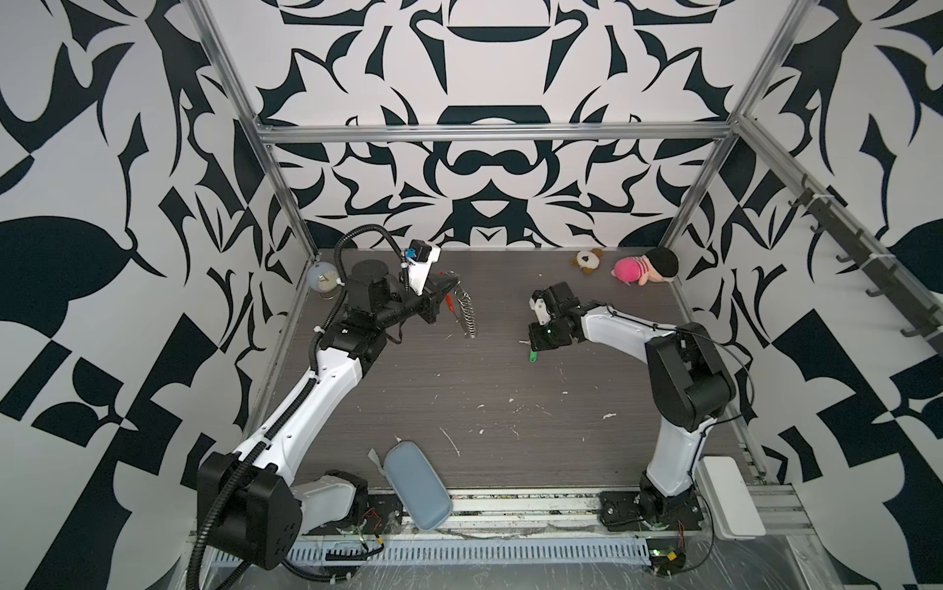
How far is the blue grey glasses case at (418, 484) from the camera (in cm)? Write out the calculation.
Real size: about 18.5 cm
Edge pixels: (395, 444), (441, 524)
Size in the image = sqrt((441 - 395)^2 + (524 - 444)^2) = 92 px
Focal length: about 370 px
Depth = focal length * real size / size in the image = 370 * 18.5 / 92 = 74.4 cm
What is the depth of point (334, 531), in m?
0.728
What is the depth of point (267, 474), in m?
0.399
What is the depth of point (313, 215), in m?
1.179
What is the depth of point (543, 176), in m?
1.087
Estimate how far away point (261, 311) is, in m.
1.004
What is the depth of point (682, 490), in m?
0.649
